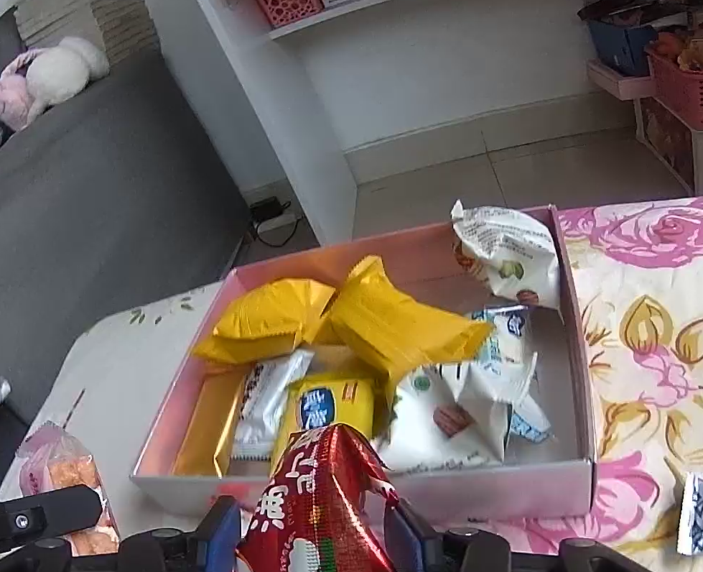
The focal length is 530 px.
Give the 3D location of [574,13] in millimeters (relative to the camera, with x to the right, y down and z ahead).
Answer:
(498, -632, 1016)

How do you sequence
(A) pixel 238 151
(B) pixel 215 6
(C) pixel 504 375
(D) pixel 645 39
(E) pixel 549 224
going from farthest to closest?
(A) pixel 238 151, (D) pixel 645 39, (B) pixel 215 6, (E) pixel 549 224, (C) pixel 504 375

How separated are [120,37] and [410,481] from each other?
1.01 m

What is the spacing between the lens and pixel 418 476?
216mm

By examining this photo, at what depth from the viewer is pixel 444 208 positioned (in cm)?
111.0

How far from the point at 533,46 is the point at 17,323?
1.14m

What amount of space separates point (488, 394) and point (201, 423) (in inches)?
8.01

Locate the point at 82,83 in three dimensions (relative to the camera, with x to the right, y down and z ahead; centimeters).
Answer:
(-44.0, -36.3, 78.1)

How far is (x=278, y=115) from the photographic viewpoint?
866mm

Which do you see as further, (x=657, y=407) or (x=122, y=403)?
(x=122, y=403)

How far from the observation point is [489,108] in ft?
3.92

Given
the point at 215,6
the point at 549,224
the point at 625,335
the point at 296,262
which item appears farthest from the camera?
the point at 215,6

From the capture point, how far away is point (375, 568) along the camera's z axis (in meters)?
0.11

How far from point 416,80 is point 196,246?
61.8 centimetres

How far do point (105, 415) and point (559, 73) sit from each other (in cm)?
116.3

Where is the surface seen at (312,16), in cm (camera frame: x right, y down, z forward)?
(-6.4, -51.6, 91.9)

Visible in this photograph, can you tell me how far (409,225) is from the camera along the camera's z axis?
110.5cm

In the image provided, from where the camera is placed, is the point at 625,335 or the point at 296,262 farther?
the point at 296,262

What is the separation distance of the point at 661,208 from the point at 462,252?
0.20 metres

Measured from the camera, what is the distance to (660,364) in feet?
0.88

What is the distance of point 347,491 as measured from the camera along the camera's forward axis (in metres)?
0.12

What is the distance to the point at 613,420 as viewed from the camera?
0.829 feet

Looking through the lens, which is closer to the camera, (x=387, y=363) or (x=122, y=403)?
(x=387, y=363)
